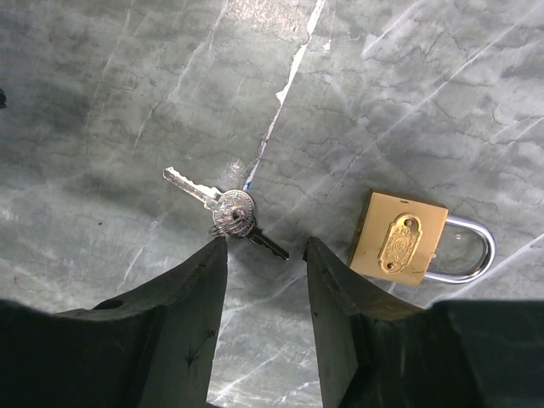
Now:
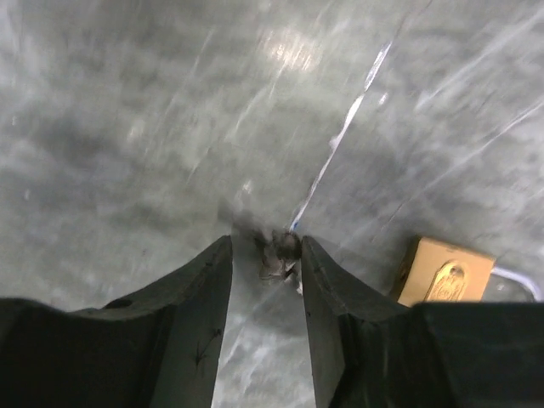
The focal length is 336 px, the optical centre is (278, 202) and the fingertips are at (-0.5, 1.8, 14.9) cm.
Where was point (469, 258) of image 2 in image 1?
[423, 209]
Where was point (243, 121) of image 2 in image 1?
[185, 79]
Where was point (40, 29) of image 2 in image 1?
out of view
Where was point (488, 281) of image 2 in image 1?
[443, 231]
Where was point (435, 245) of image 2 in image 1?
[387, 197]
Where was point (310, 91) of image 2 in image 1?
[251, 40]
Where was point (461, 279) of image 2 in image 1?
[416, 230]
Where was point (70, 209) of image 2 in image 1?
[18, 184]
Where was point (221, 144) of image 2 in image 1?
[164, 105]
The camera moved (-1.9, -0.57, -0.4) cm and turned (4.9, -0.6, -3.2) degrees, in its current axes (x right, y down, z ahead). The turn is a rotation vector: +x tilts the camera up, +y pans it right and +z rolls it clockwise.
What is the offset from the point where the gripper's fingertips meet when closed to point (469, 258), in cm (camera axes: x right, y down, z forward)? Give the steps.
Match in image 1: (423, 209)
Lens distortion: small
Corrected for the turn = (423, 209) rotated by (-4.9, 0.6, 3.2) degrees = (427, 246)
Disparity in x = 427 - 469 = -42 px
Pixels from centre = 427 - 278 = 149 px
Depth = (focal length * move right - pixels from centre * move ahead) / disparity = (336 * (-1.9) - 149 * (-0.4)) / (-42) = (-638.4 - (-59.6)) / (-42) = -578.8 / (-42) = 13.8 cm
Right of the camera ≈ 8.0 cm
Down from the camera ≈ 2.4 cm
From the fingertips = (right, down, depth) - fingertips = (8.0, 2.4, 13.8) - (-0.5, 1.8, 14.9) = (8.5, 0.6, -1.1) cm
Between the fingers? no
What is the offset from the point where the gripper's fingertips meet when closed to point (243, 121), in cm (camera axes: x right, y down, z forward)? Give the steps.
Match in image 1: (185, 79)
Lens distortion: small
Corrected for the turn = (185, 79) rotated by (-4.9, 0.6, 3.2) degrees = (197, 106)
Disparity in x = 197 - 243 = -46 px
Pixels from centre = 197 - 278 = -81 px
Depth = (focal length * move right - pixels from centre * move ahead) / disparity = (336 * (-1.9) - (-81) * (-0.4)) / (-46) = (-638.4 - 32.4) / (-46) = -670.8 / (-46) = 14.6 cm
Right of the camera = (x - centre x) * depth / focal length = (243 - 278) * 14.6 / 336 = -1.5 cm
Down from the camera = (y - centre y) * depth / focal length = (121 - 202) * 14.6 / 336 = -3.5 cm
From the fingertips = (right, down, depth) - fingertips = (-1.5, -3.5, 14.6) - (-0.5, 1.8, 14.9) = (-1.0, -5.3, -0.3) cm
Between the fingers? no
